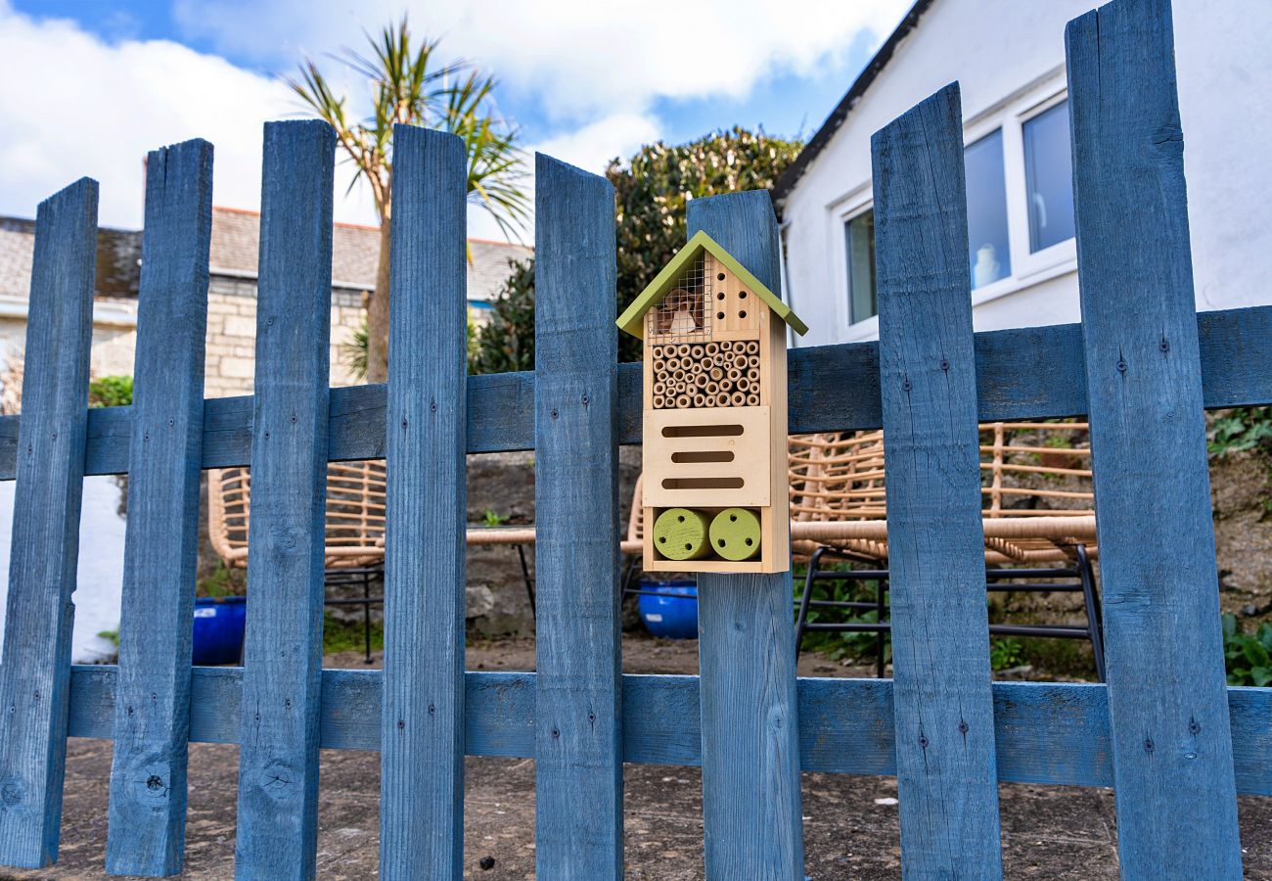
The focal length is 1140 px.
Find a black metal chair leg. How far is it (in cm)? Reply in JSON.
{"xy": [1092, 609], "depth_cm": 292.7}
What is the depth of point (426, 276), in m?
2.666
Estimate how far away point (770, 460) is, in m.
2.363
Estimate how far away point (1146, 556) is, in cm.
233.8
